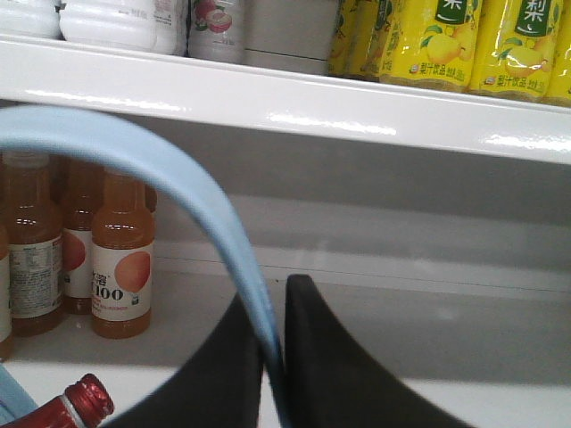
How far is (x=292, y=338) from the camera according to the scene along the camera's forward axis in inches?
3.59

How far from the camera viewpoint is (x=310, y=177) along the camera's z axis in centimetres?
58.7

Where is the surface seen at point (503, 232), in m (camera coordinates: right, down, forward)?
(0.338, 0.055, 0.639)

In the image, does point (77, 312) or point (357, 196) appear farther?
point (357, 196)

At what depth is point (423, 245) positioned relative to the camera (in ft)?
2.079

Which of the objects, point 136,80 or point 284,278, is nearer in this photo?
point 136,80

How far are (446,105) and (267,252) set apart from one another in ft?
1.368

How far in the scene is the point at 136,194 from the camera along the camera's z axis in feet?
1.419

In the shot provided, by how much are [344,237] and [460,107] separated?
0.396 metres

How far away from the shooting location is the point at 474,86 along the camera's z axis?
28.7 centimetres

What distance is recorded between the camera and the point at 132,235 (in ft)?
1.415

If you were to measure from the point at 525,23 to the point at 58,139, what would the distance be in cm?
29.9

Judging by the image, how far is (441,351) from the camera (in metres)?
0.525

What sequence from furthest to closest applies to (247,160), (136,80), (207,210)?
1. (247,160)
2. (136,80)
3. (207,210)

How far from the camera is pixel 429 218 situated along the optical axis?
0.620 meters

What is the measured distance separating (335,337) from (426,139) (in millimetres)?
178

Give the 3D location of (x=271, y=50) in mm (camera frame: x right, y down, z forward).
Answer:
(1, -180, 547)

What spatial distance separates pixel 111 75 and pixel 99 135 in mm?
141

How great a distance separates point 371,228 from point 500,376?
231 mm

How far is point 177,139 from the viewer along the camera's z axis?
0.570 meters

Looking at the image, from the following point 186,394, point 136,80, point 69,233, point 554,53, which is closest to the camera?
point 186,394

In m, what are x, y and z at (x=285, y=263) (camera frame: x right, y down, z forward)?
(0.020, 0.099, 0.624)
